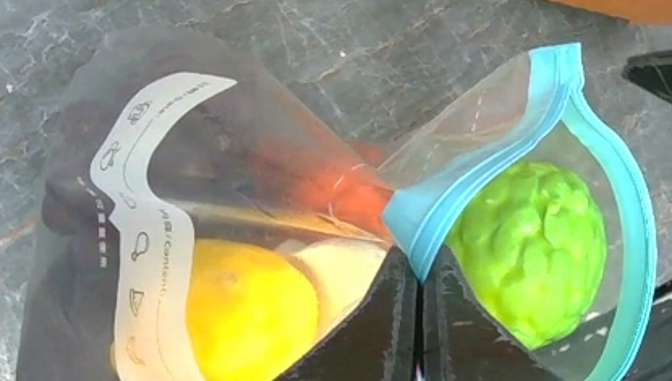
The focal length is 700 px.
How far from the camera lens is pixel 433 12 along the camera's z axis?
17.29 inches

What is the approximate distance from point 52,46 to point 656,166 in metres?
0.400

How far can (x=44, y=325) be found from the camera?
35.3cm

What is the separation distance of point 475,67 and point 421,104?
0.047 meters

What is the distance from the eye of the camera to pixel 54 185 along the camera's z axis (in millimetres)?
359

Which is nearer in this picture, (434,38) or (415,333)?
(415,333)

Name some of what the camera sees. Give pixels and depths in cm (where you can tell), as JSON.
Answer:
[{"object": "green round fruit", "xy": [533, 248], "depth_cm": 22.6}, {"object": "teal zipper", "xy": [633, 218]}]

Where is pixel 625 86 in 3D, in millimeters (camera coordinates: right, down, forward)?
(212, -76, 485)

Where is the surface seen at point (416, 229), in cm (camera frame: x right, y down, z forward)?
(1.5, 0.7, 13.0)

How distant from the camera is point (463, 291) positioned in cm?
11.3

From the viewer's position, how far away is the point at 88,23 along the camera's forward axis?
374mm

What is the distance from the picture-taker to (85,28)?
37.3 cm

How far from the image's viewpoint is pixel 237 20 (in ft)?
1.307

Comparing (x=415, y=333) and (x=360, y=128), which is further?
(x=360, y=128)

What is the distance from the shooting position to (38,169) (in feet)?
1.189

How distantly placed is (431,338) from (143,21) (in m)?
0.327

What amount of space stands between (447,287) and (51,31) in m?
0.314
